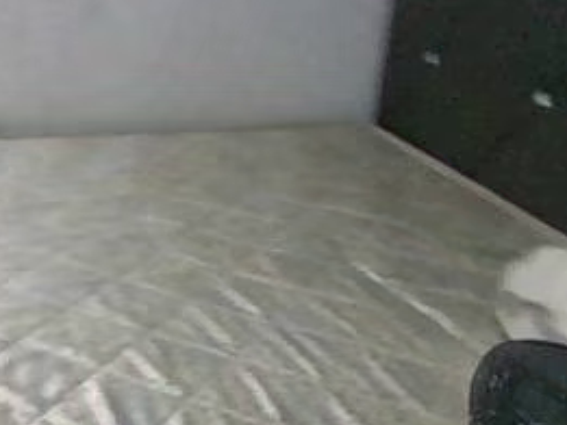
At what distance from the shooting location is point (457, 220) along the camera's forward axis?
50.19 inches

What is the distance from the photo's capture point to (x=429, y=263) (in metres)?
1.130

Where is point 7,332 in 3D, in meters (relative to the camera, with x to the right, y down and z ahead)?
(-0.274, 0.119, 0.845)

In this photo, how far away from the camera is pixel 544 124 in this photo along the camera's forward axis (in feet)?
4.224

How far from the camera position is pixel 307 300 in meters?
0.994

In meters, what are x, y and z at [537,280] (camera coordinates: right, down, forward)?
(0.242, 0.069, 0.897)

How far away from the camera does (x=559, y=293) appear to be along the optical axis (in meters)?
0.856

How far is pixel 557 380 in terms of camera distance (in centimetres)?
9.1

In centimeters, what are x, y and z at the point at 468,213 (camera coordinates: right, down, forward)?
(25.5, 0.5, 130.5)

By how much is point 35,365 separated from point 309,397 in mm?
257

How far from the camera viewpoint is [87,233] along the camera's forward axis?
1.092 metres

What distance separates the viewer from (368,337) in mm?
933

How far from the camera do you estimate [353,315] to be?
975 millimetres

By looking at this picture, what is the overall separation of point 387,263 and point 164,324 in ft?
1.089
